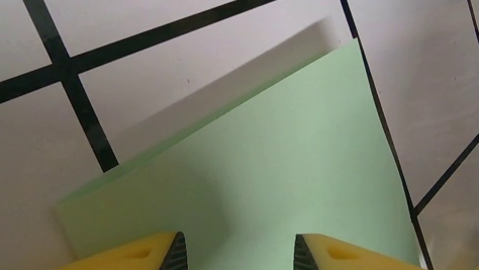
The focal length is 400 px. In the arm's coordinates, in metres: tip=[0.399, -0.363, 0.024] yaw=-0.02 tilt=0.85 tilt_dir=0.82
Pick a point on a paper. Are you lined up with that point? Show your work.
Paper: at (295, 161)
Spot straight below the gripper: (210, 242)
Gap right in the image ≈ 0.031 m
Gap up in the image ≈ 0.021 m
Image right, in the arm's axes = (cos(yaw), sin(yaw)) = (cos(-0.02), sin(-0.02)) = (1.000, -0.020)
Image up, in the arm's axes = (-sin(yaw), cos(yaw)) = (0.020, 1.000)
Move = gap right * image right + gap up * image up = 0.031 * (1.000, -0.020) + 0.021 * (0.020, 1.000) = (0.031, 0.020) m
Target = tip + move = (0.399, -0.363) + (0.031, 0.020) = (0.430, -0.343) m
Distance to move = sqrt(0.031^2 + 0.020^2) = 0.037 m
Lined up (within 0.02 m)? 0.037 >= 0.02, so no
